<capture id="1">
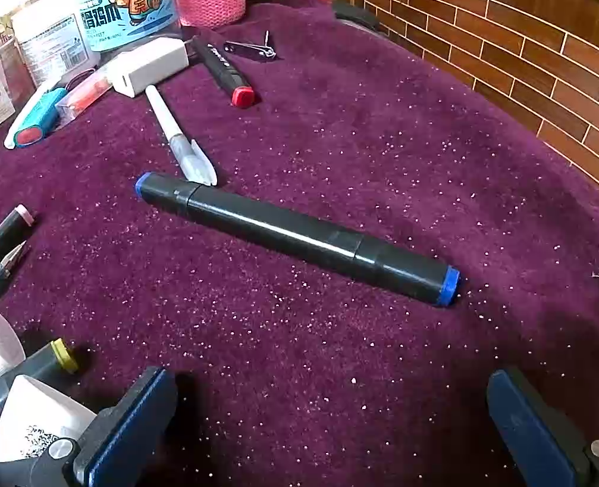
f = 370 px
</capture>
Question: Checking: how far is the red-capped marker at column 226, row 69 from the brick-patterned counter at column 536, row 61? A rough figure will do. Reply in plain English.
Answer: A straight line from the red-capped marker at column 226, row 69 to the brick-patterned counter at column 536, row 61 would be 68 cm long.

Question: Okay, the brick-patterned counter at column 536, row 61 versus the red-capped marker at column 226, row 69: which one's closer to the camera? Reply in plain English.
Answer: Between the brick-patterned counter at column 536, row 61 and the red-capped marker at column 226, row 69, the one more in the foreground is the red-capped marker.

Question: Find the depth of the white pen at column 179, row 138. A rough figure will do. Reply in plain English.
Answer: Seen from the camera, the white pen at column 179, row 138 lies at a depth of 19 cm.

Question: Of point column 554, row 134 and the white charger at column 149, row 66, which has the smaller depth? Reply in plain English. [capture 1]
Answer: Point column 554, row 134 and the white charger at column 149, row 66 differ in depth, and the closer of them is the white charger at column 149, row 66.

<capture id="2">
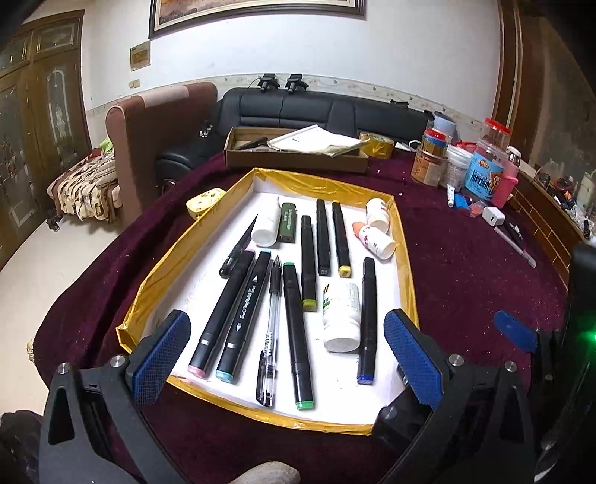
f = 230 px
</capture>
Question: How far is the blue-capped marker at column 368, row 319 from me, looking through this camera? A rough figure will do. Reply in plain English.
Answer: From where the picture was taken, the blue-capped marker at column 368, row 319 is about 19 cm away.

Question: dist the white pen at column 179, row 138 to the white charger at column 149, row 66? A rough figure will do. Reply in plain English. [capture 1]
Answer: The real-world distance between the white pen at column 179, row 138 and the white charger at column 149, row 66 is approximately 11 cm.

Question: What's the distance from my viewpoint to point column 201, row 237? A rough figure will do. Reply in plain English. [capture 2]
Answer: Point column 201, row 237 sits 25 cm from the camera.

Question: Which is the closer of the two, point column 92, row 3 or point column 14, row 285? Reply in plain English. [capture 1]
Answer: Point column 92, row 3 and point column 14, row 285 differ in depth, and the closer of them is point column 14, row 285.

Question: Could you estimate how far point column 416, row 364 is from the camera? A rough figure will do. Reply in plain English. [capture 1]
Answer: Looking through the camera, point column 416, row 364 is about 11 cm away.

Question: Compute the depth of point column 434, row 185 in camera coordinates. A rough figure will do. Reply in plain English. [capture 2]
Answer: The depth at point column 434, row 185 is 46 cm.

